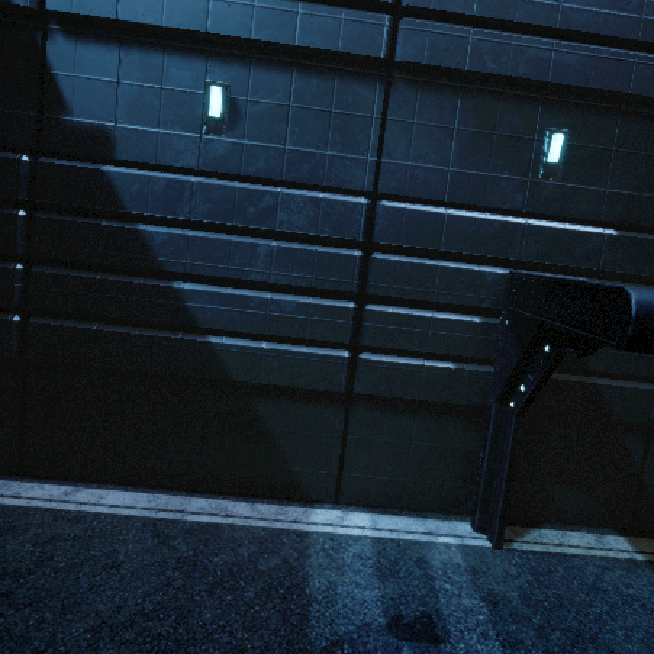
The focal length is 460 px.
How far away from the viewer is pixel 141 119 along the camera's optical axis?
26.7 ft

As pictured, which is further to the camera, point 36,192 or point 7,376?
point 7,376

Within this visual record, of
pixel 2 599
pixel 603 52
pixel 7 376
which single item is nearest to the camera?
pixel 2 599

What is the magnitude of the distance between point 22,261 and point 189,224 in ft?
10.2

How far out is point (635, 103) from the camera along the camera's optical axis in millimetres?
7945

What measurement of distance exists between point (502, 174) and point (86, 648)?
9215 millimetres

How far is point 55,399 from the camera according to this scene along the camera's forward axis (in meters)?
9.05

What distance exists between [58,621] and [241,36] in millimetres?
8904

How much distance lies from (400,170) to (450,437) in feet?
17.0

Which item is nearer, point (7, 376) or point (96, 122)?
point (96, 122)

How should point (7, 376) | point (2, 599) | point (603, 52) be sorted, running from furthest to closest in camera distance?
point (7, 376) → point (603, 52) → point (2, 599)

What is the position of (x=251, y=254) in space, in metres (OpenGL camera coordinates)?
(-1.33, 1.33, -8.32)

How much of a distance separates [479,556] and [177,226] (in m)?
7.88

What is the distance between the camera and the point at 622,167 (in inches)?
321

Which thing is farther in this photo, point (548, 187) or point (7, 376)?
point (7, 376)

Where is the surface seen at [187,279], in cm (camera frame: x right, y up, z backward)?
(-253, 91, -863)

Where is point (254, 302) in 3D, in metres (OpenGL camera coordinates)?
(-1.29, 0.48, -8.47)

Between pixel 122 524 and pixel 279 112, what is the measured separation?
7546 mm

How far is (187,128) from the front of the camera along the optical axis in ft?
26.8

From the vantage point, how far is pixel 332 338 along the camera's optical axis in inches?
337

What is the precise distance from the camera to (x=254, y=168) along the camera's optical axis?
27.1 ft

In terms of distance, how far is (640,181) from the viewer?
8.20 m

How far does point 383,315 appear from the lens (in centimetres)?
848
